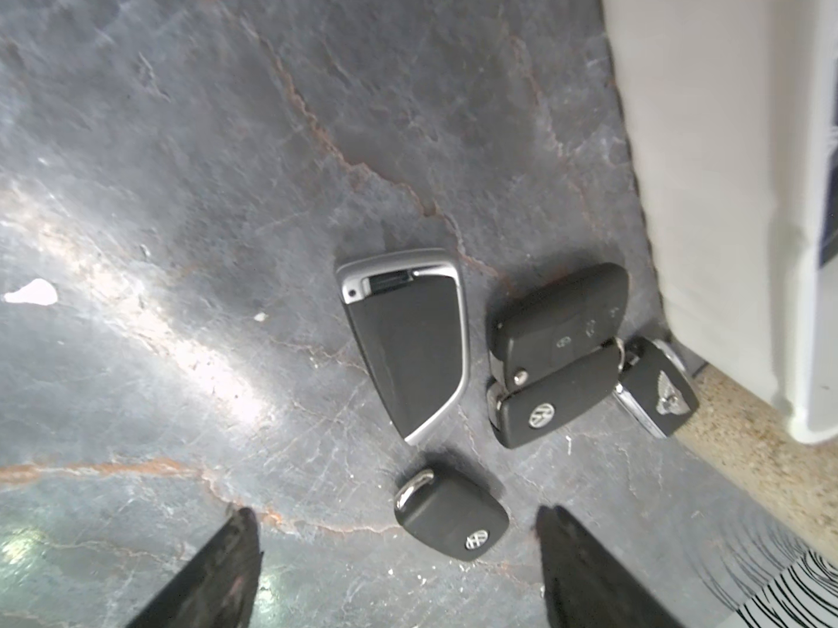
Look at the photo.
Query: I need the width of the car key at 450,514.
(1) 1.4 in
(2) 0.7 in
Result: (1) 1.4 in
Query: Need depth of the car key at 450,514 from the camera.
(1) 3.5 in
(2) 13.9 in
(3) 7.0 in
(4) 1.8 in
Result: (3) 7.0 in
